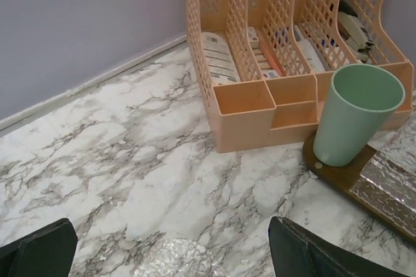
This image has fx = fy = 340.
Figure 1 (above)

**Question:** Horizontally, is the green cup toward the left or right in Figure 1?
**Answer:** Right

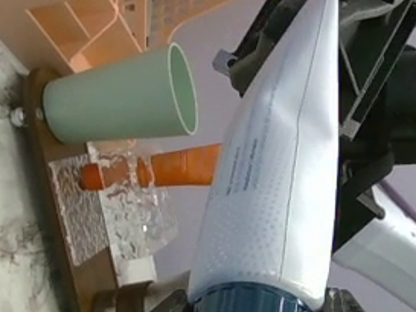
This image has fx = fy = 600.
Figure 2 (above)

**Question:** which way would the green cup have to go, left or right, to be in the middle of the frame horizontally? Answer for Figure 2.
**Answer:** Right

